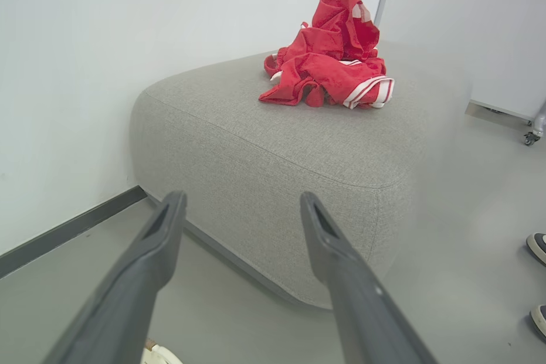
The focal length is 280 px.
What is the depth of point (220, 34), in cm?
75.6
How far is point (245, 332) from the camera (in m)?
0.533
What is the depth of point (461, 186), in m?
0.968
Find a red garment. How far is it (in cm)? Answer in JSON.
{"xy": [329, 68], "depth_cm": 44.3}
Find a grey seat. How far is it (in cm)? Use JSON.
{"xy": [232, 149], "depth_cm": 44.3}
